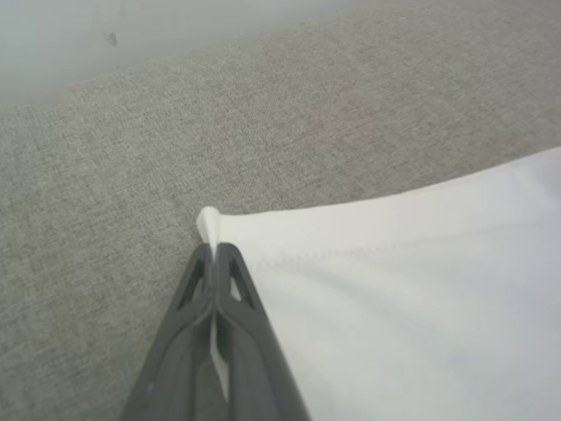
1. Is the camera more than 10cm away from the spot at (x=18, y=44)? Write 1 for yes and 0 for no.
1
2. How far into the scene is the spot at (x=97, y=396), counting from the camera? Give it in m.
It's roughly 0.071m from the lens.
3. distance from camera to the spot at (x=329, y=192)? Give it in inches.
Somewhere near 4.6in.
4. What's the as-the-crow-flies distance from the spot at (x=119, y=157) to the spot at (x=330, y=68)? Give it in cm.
~9.3cm
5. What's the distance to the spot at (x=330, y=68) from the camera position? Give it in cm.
Estimated at 15.5cm.
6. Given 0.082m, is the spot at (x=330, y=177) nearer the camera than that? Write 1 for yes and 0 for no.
0
